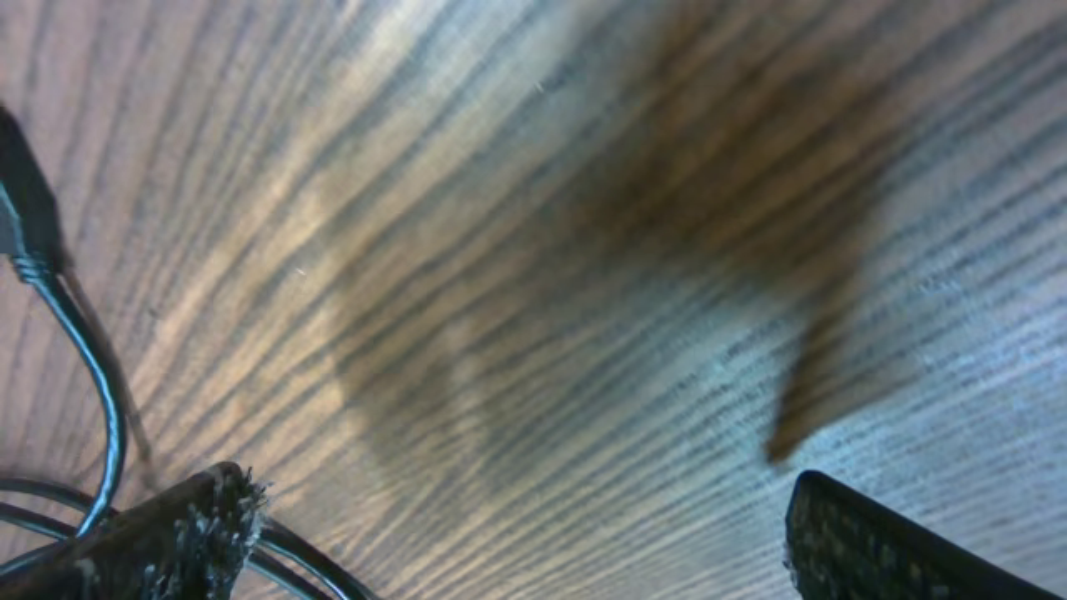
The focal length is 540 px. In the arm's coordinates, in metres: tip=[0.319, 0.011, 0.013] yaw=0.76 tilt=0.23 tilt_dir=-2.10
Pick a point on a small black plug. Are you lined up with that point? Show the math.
Small black plug: pixel (30, 239)
Where the gripper would land: (551, 414)
Error right in the picture: about -0.126 m
Error up in the picture: about 0.027 m
Picture right, in the arm's axes = (cos(yaw), sin(yaw)) = (cos(0.76), sin(0.76)) = (0.725, 0.689)
Picture up, in the arm's axes = (-sin(yaw), cos(yaw)) = (-0.689, 0.725)
Move = error right * picture right + error up * picture up = -0.126 * (0.725, 0.689) + 0.027 * (-0.689, 0.725) = (-0.110, -0.067) m
Target = tip + move = (0.319, 0.011) + (-0.110, -0.067) = (0.209, -0.056) m
Length of the move = sqrt((-0.110)^2 + (-0.067)^2) = 0.129 m
Lined up (within 0.02 m)? 0.129 >= 0.02, so no
